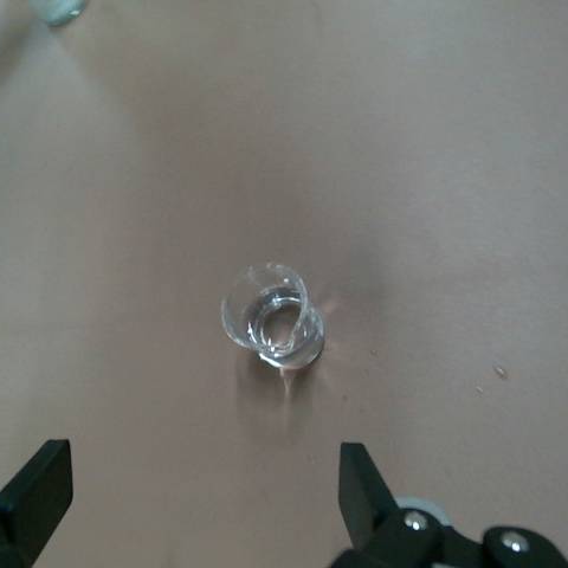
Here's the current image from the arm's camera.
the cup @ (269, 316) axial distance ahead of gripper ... 14.1 centimetres
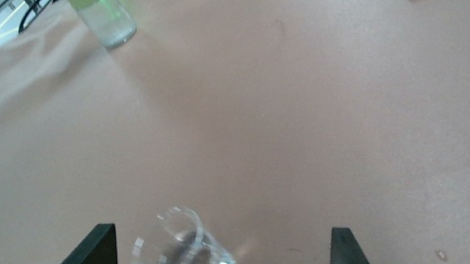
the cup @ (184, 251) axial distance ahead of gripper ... 9.2 centimetres
